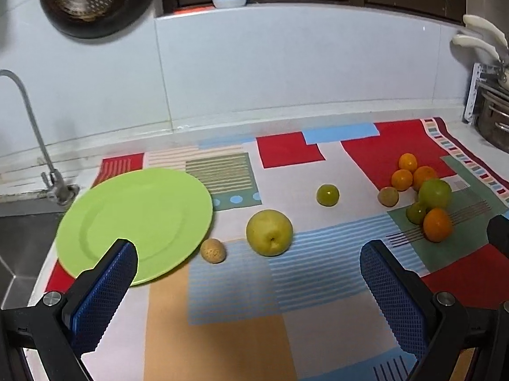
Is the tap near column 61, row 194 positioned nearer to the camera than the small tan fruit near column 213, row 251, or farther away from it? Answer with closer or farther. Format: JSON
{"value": "farther"}
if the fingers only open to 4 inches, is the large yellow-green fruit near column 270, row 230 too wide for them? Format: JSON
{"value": false}
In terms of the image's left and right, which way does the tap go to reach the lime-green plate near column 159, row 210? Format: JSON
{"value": "right"}
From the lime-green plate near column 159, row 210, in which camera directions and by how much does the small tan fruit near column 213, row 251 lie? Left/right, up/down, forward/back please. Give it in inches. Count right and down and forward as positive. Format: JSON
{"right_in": 3.3, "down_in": 1.1, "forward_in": -3.2}
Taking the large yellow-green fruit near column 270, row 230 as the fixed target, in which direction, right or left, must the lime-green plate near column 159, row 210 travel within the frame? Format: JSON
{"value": "right"}
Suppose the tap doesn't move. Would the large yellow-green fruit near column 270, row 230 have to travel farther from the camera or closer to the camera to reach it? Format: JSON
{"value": "farther"}
